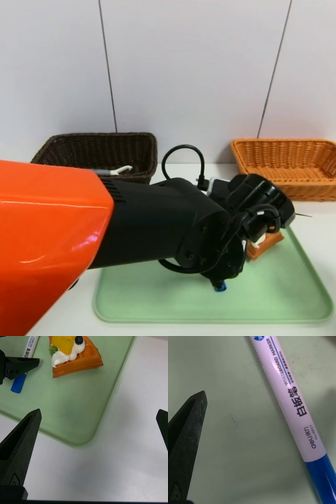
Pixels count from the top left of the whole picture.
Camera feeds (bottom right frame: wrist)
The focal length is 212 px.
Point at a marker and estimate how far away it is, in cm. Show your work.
Position in the image: (285, 391)
Opposite edges: (283, 414), (305, 404)
Size in the image = √((305 − 283)² + (414 − 404)²) = 24 px
Real size ≈ 1.5 cm
Distance from the camera = focal length × real size ÷ size in the image = 212 × 1.5 ÷ 24 = 13.2 cm
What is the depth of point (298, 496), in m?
0.146
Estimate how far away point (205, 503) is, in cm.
15.2
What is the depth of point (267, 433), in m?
0.147
